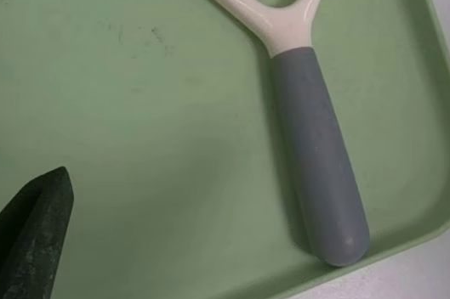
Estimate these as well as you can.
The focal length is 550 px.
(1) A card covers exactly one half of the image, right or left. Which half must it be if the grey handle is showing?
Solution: Left
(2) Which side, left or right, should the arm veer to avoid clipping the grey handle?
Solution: Left
